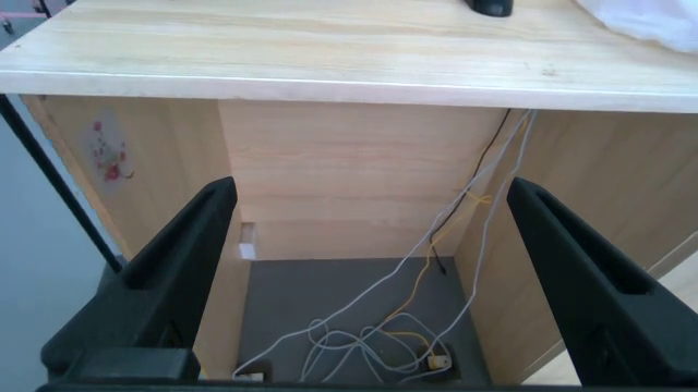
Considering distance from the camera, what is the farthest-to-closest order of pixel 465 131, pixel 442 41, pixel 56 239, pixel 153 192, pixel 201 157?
1. pixel 56 239
2. pixel 465 131
3. pixel 201 157
4. pixel 153 192
5. pixel 442 41

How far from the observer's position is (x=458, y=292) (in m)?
1.239

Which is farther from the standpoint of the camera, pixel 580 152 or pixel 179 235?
pixel 580 152

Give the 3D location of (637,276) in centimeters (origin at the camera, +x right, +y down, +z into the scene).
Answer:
(7.0, 1.8, 8.8)

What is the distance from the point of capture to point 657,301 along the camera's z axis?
0.082 m

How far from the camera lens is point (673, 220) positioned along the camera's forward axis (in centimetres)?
55.5

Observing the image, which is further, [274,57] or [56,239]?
[56,239]

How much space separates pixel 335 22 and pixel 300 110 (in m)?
0.479

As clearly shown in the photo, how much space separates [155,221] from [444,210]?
0.853 meters

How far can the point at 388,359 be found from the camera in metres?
1.088

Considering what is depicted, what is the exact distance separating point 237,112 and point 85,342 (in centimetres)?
82.3

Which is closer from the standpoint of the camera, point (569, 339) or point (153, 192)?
point (569, 339)

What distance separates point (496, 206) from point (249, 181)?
69.1cm

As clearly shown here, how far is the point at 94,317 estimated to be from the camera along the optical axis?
74 millimetres

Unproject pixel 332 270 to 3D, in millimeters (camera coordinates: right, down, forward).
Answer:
(-60, 233, 1256)

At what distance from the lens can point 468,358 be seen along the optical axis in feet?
3.629

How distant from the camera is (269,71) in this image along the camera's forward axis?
0.285 metres

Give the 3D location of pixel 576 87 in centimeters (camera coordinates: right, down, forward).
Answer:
(19.1, -9.8, 30.6)

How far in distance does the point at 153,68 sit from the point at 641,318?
0.320 meters

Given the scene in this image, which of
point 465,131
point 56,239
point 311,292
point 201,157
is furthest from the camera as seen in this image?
point 56,239

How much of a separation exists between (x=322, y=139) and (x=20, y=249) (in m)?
1.217

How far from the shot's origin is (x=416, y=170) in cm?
101.3

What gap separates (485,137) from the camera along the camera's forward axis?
0.950 metres
